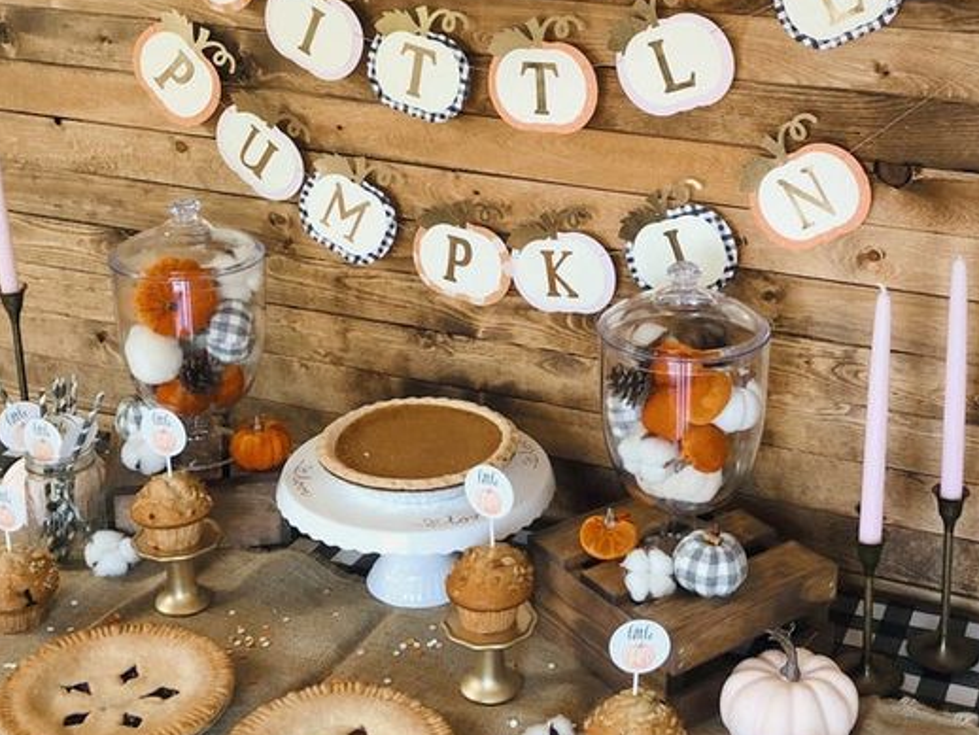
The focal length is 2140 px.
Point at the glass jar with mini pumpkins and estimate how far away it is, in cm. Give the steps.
Pixel: (683, 393)
Opposite edges: (681, 265), (687, 528)
Apparent size = √((687 − 681)² + (528 − 265)²) = 263 px
Real size ≈ 28.4 cm
Distance from the camera = focal length × real size ÷ apparent size = 2140 × 28.4 ÷ 263 = 231.1 cm
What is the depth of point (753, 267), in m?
2.463
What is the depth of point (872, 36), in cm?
231.4
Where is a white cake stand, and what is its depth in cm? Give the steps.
Pixel: (405, 520)
Opposite edges: (288, 522), (543, 512)
Apparent size = √((543 − 288)² + (522 − 512)²) = 255 px
Real size ≈ 28.3 cm
Distance from the camera = focal length × real size ÷ apparent size = 2140 × 28.3 ÷ 255 = 237.5 cm
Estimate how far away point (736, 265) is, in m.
2.469
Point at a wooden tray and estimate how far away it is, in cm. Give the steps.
Pixel: (679, 611)
Opposite edges: (535, 599), (826, 607)
Apparent size = √((826 − 535)² + (607 − 599)²) = 291 px
Real size ≈ 30.8 cm
Distance from the camera = focal length × real size ÷ apparent size = 2140 × 30.8 ÷ 291 = 226.5 cm
